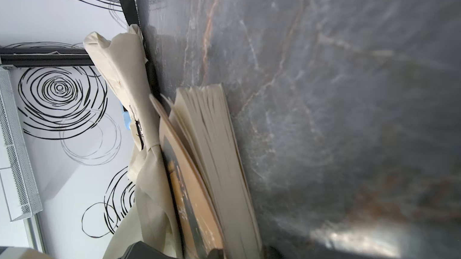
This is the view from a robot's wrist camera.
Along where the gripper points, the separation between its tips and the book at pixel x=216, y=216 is 1.3 cm.
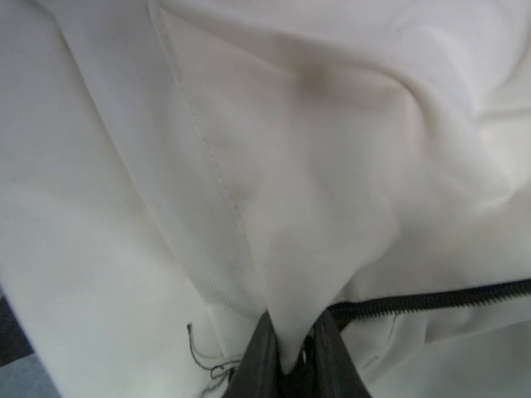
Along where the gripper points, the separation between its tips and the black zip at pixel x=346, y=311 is 0.8 cm.
